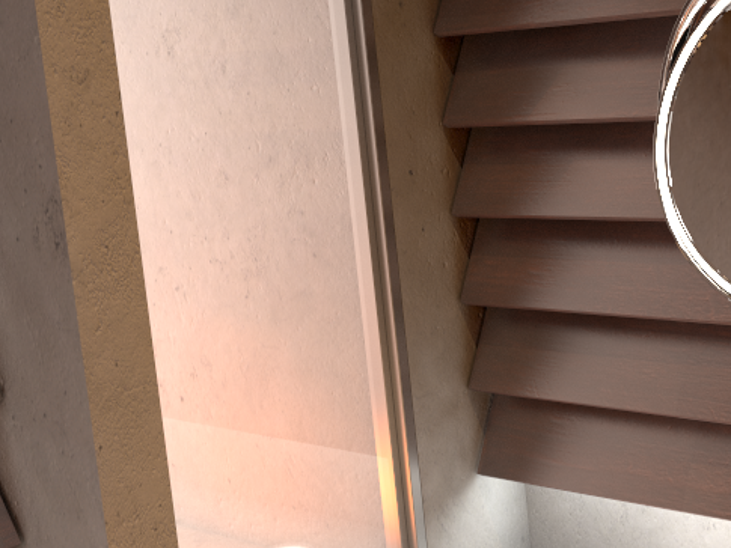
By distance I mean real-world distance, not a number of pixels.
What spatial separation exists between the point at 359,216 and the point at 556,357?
0.50m

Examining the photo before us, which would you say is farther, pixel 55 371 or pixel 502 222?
pixel 502 222

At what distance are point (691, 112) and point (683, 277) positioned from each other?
1955 millimetres

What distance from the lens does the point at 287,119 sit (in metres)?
2.49

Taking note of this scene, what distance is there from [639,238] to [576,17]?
1.47ft

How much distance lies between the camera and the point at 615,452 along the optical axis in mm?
2696

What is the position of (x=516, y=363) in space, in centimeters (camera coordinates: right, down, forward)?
(32, 19, 281)

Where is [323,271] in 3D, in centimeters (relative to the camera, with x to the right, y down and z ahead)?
(-8, -1, 258)

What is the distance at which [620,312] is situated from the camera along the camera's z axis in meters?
2.57

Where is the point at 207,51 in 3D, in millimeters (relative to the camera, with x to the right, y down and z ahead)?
(-278, -392, 2342)

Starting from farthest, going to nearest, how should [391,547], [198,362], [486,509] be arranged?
1. [486,509]
2. [391,547]
3. [198,362]

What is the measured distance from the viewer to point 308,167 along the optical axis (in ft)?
8.33

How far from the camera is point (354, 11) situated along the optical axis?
8.51ft

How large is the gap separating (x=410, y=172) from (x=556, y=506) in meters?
0.85

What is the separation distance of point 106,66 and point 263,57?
91 cm

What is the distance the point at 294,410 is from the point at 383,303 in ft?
1.01

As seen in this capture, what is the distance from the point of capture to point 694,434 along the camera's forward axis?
260cm

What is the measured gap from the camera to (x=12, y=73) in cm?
153

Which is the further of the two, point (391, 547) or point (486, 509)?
point (486, 509)

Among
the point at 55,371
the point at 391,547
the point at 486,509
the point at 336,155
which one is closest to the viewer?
the point at 55,371

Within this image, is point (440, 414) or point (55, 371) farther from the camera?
point (440, 414)

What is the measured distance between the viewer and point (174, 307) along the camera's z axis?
7.61 ft

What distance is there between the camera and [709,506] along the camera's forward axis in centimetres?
253
